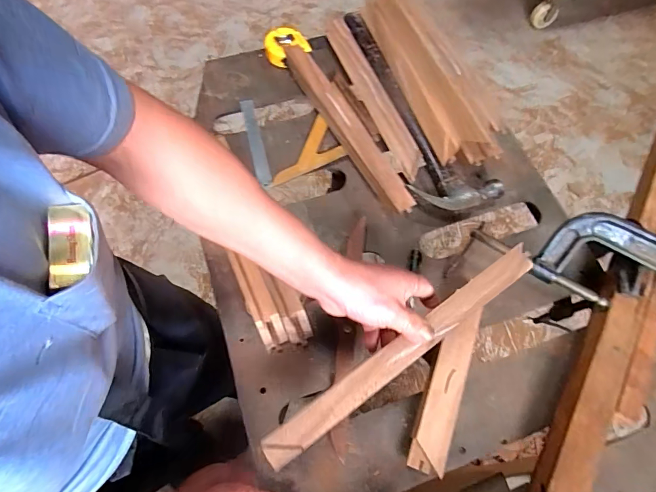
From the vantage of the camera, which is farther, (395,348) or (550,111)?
(550,111)

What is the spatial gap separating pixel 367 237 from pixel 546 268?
0.229 metres

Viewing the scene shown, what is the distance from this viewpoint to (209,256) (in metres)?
0.525

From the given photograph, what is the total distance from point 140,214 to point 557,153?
1651 mm

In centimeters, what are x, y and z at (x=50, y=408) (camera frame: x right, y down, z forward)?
(-17.3, 10.1, 24.6)

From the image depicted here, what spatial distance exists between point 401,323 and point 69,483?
31.3 centimetres

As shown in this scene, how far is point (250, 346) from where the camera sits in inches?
18.96

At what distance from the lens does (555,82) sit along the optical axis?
1.745 meters

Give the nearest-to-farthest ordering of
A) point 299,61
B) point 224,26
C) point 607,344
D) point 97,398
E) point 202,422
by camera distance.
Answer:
point 97,398 → point 607,344 → point 299,61 → point 202,422 → point 224,26

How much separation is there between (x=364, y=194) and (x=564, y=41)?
1.864 meters

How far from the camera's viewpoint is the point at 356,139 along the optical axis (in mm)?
555

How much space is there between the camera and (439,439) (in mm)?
423

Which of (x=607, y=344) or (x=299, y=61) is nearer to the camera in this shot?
(x=607, y=344)

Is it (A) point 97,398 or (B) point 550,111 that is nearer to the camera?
(A) point 97,398

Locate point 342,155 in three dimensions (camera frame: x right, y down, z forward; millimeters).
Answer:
(22, -136, 589)

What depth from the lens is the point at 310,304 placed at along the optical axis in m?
0.503

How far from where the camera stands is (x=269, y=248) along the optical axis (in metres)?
0.360

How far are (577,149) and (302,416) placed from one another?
5.473ft

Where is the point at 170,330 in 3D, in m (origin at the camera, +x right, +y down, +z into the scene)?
(-0.207, 0.111, 0.518)

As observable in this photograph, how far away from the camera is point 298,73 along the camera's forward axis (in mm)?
632

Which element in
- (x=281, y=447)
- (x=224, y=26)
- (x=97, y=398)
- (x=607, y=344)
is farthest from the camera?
(x=224, y=26)

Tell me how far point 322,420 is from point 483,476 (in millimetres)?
210

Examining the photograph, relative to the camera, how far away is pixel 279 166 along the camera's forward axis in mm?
591
